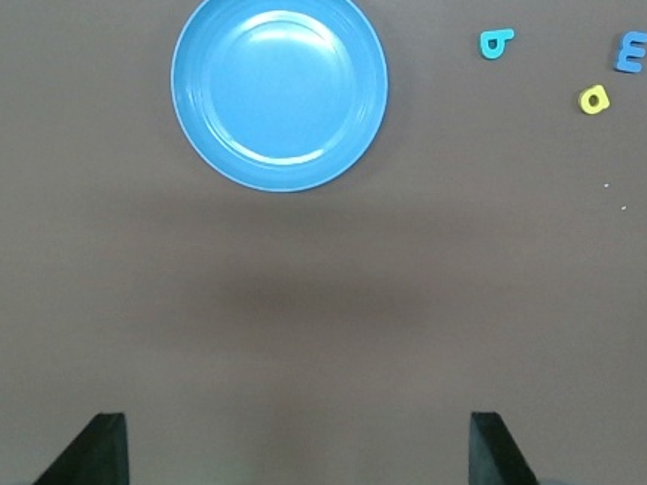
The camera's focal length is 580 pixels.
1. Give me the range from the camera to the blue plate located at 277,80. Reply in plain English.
The blue plate located at 277,80 sits 54.5 centimeters from the camera.
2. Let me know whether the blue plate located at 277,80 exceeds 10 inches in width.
No.
